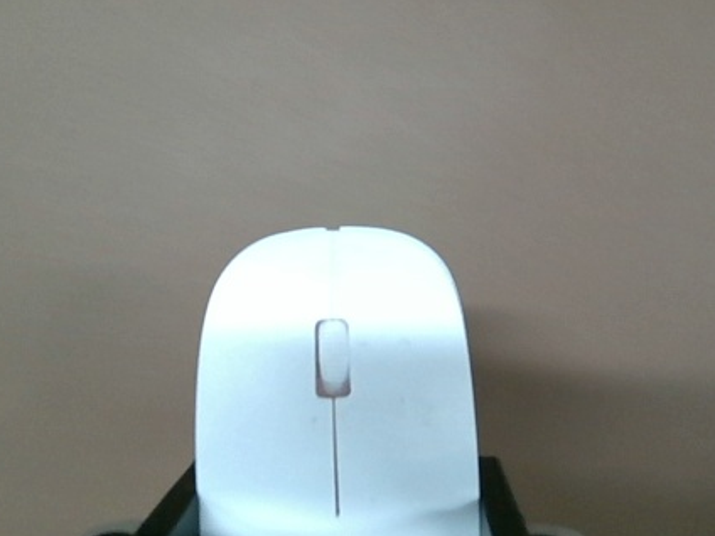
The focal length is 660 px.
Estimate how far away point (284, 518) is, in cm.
13.8
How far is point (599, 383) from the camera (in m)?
0.259
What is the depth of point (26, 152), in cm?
26.7
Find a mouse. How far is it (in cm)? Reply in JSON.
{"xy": [339, 484], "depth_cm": 13.9}
